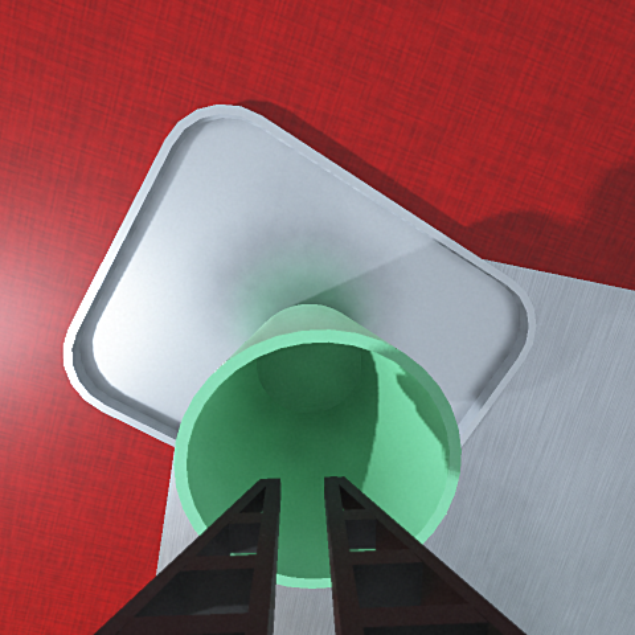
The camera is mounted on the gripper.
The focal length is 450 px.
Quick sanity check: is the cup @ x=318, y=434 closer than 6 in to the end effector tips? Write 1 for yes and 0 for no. 1
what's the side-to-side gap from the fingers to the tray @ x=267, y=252 1.3 cm to the left
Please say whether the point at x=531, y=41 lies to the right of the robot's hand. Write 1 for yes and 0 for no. 1
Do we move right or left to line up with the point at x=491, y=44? right
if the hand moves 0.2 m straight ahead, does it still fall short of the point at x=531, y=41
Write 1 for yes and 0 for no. 0
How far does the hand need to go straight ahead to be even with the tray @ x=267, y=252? ~8.8 cm
